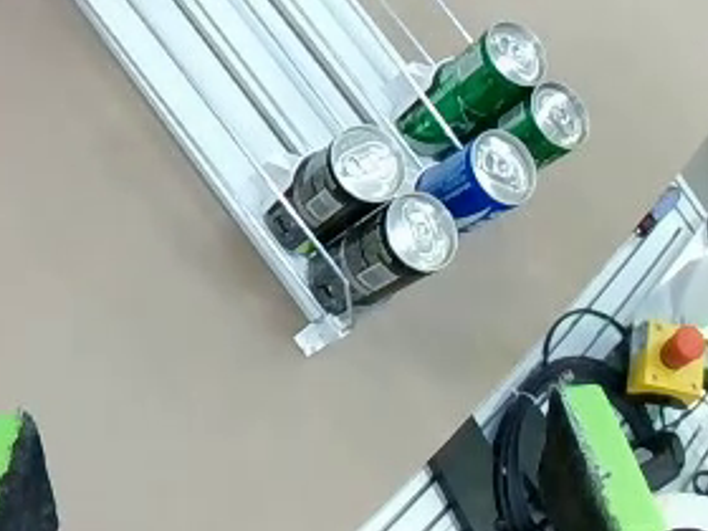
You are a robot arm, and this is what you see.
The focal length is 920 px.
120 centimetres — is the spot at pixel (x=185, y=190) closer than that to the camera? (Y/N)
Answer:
Y
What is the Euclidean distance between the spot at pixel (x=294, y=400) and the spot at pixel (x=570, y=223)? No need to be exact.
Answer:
roughly 0.31 metres
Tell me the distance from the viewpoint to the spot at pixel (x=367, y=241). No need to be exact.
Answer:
Maybe 0.57 metres.
